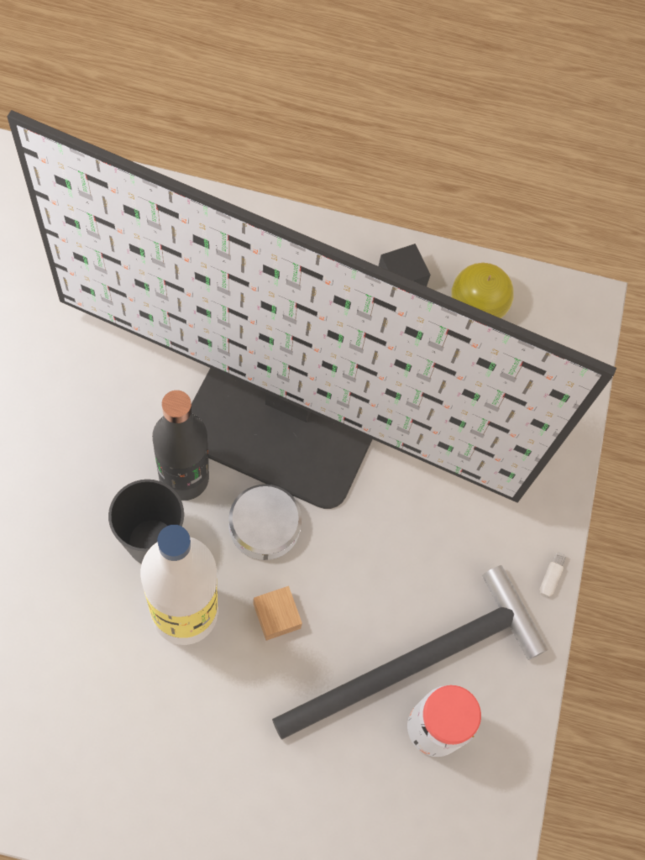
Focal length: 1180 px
If you stretched a string from the hammer located at (424,656) straight to pixel (138,553), how long would it be in metres? Digits only.
Answer:
0.34
If you stretched a string from the cup located at (144,515) straight to pixel (44,160), how long would it be in metres? Digits only.
Answer:
0.44
If you stretched a string from the bottle located at (181,447) straight to the jar located at (444,721), how long would it be in metres? Digits only.
Answer:
0.40
If you stretched a string from pixel (553,780) straight to pixel (227,79), how long would it be in metres? Digits only.
Answer:
1.55
If you stretched a string from pixel (314,816) straight to pixel (322,238), how long would it be in metres? Digits only.
Answer:
0.72
Depth reading at the jar located at (444,721) in metres? Digits only.
Answer:
1.22
Depth of the bottle located at (181,447) from the viewer in metres? Digits only.
Answer:
1.26
Less than 0.64 m between the lens and the hammer located at (424,656)? Reply YES or NO.
Answer:
NO
